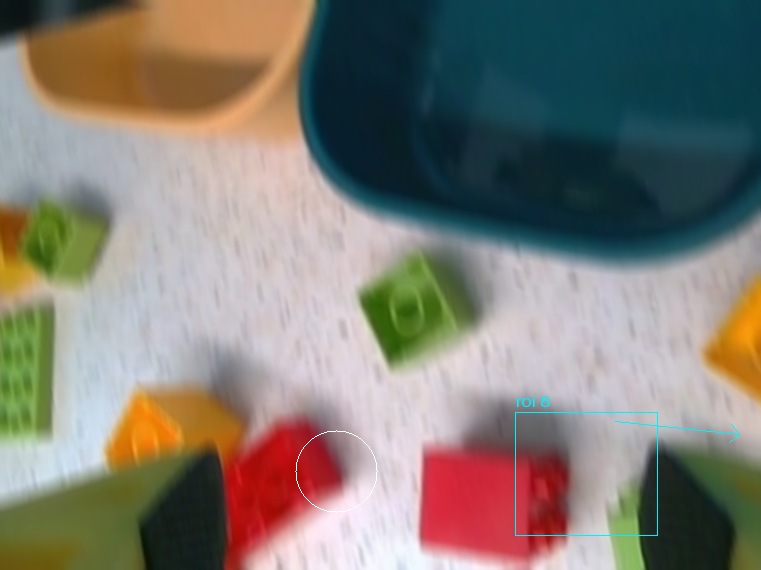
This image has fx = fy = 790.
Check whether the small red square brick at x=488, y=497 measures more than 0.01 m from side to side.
yes
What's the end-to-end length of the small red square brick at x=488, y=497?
about 0.052 m
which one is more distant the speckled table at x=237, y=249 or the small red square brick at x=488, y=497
the speckled table
